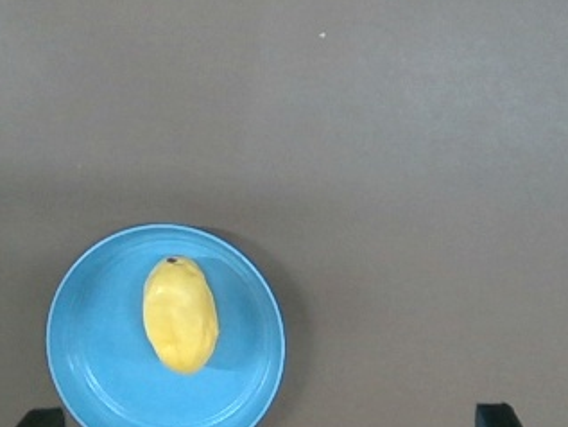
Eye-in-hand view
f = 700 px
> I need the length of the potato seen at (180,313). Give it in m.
Around 0.090 metres, longest side.
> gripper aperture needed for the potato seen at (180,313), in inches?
Maybe 2.2 inches.
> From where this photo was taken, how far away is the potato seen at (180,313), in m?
Approximately 0.518 metres.
